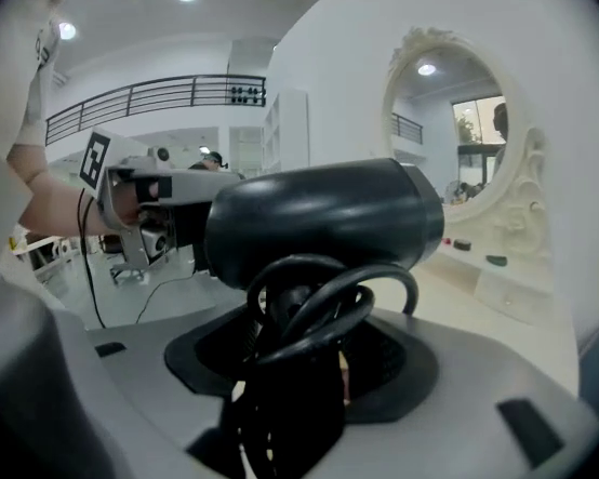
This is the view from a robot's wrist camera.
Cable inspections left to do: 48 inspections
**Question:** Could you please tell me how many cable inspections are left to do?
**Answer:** 48 inspections

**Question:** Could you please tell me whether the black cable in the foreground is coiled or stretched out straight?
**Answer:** The black cable in the foreground is coiled into loops.

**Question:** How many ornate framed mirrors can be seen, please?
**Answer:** Just one

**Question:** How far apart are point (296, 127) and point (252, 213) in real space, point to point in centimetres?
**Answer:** 145 cm

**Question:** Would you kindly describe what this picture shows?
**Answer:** A dark cylindrical device with a looped black cable sits close to the camera in a bright white room, with an ornate mirror on the right and a railed upper level in the background.

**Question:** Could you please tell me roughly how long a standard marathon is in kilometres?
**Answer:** About 42.2 kilometres

